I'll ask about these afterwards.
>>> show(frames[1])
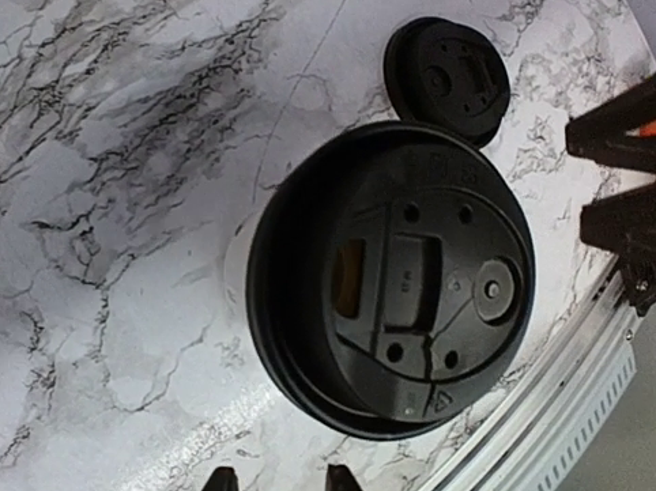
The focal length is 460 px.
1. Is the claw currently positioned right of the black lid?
nope
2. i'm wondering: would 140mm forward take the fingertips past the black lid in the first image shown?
nope
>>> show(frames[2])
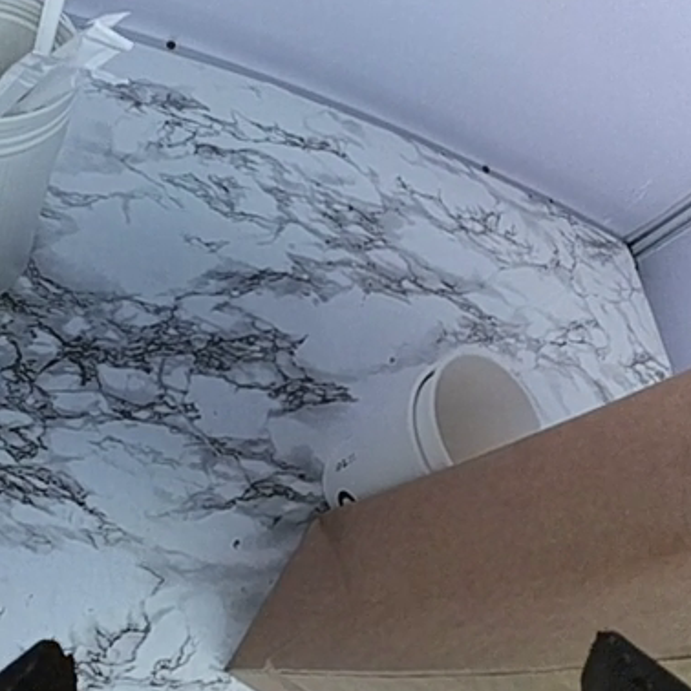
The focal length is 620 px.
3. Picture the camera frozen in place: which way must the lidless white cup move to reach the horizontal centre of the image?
left
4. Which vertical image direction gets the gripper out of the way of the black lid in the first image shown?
down
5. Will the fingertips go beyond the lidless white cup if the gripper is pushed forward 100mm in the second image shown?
nope
